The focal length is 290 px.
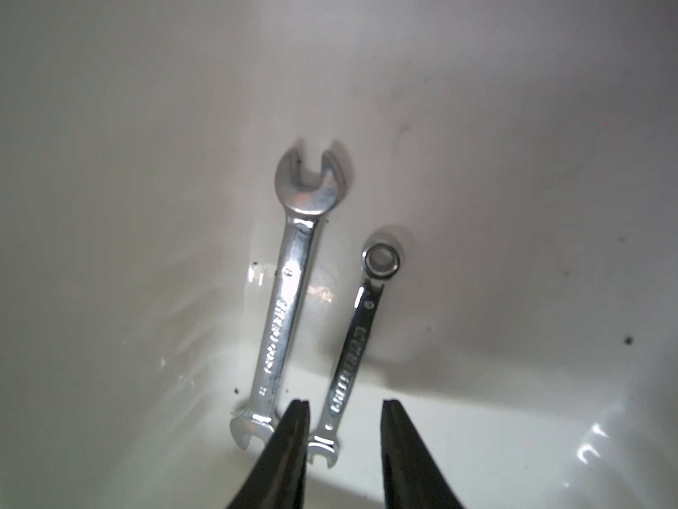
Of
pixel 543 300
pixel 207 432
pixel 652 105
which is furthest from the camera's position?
pixel 207 432

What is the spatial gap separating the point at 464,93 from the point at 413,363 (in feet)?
0.257

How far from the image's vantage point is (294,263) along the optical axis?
94 mm

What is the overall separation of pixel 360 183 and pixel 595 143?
0.057m

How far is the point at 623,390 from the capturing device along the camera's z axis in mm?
90

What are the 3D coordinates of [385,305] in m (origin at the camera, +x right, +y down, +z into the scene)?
(0.015, 0.016, 0.094)

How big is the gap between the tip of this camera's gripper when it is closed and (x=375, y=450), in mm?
37

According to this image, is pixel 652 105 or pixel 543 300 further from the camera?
pixel 543 300

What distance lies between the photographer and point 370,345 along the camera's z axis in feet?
0.330

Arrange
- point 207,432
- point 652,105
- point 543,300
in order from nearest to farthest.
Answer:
point 652,105 → point 543,300 → point 207,432

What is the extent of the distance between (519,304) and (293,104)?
0.277 feet

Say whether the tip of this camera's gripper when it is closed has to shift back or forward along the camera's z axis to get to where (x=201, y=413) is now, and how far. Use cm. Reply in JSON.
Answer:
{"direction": "forward", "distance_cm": 2.1}

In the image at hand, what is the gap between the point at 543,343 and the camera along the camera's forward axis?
0.290ft

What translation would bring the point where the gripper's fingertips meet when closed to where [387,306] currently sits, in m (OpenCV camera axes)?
(0.016, -0.034, -0.001)

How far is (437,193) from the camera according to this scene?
79 mm

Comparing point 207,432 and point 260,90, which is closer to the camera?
point 260,90

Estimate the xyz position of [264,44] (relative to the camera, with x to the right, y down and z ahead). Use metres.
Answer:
(-0.019, -0.049, 0.072)

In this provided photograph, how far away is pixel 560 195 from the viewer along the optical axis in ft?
0.242

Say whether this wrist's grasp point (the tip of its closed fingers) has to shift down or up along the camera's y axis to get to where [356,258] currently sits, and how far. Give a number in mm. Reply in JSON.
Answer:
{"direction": "up", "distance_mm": 49}

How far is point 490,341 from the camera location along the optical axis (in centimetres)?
9.2

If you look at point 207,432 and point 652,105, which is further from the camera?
point 207,432

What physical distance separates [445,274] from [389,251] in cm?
1.8

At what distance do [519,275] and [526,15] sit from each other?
0.059 meters

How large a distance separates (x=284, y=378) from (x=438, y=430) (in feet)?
0.201

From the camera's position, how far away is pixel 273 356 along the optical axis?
10.8 centimetres

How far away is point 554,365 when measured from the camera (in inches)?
3.55

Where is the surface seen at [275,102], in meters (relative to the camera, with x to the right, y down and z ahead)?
(-0.017, -0.038, 0.077)
